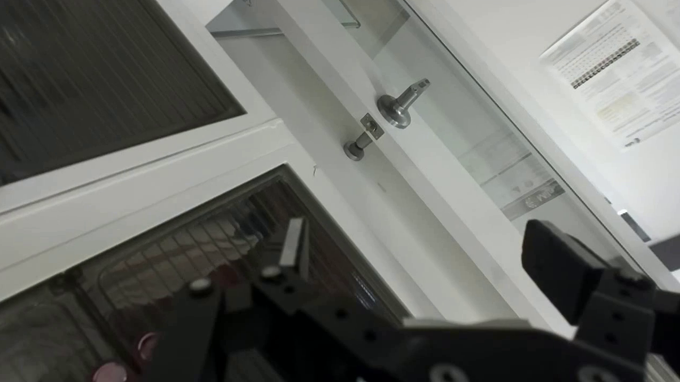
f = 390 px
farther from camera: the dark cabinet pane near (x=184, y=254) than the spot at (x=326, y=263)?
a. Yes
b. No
b.
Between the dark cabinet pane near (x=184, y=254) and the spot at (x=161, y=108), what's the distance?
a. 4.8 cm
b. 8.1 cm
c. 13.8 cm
c.
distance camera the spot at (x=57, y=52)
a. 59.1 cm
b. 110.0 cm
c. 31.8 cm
c.
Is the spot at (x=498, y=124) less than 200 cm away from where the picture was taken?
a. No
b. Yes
b.
